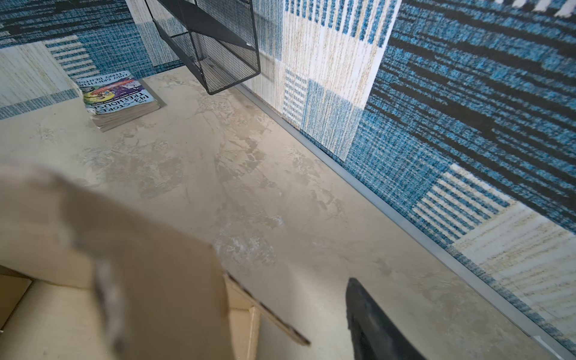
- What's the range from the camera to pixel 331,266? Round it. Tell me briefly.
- About 0.28 m from the camera.
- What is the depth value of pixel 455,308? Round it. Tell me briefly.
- The camera is 0.25 m from pixel 455,308.
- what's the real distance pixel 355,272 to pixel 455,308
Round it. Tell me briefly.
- Estimated: 0.12 m.
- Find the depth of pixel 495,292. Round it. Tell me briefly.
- I'd estimate 0.28 m.
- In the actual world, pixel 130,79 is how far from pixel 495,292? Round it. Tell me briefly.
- About 0.84 m, straight-line.
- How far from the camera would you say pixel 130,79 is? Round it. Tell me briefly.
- I'd say 0.54 m.
